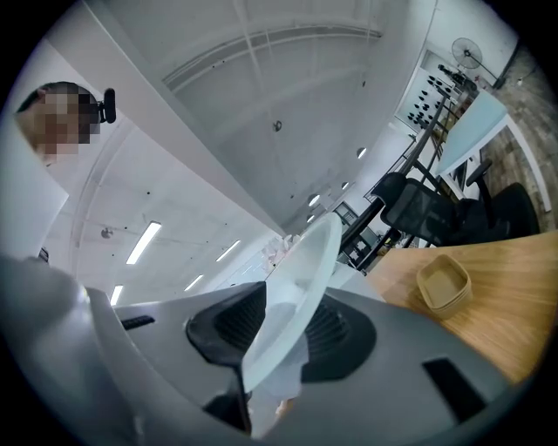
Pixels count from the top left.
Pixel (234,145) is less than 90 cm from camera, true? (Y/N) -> N
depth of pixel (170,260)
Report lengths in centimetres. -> 302.7 cm
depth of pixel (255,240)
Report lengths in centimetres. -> 519.4 cm
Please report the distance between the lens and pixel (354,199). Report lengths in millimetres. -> 5740 mm
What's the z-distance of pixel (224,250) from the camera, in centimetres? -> 462.2 cm
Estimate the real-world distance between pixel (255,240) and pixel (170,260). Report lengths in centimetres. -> 307.0 cm
